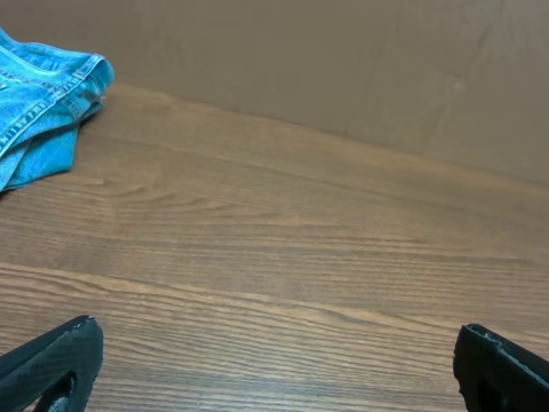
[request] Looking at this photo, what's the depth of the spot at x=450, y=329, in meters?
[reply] I'd estimate 0.344 meters.
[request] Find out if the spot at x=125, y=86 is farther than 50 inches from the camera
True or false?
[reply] false
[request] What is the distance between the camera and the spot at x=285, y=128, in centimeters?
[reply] Close to 59.9 centimeters.
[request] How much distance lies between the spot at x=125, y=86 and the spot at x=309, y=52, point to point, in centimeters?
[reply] My estimate is 28.2 centimeters.
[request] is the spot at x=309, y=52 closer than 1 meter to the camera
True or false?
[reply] true
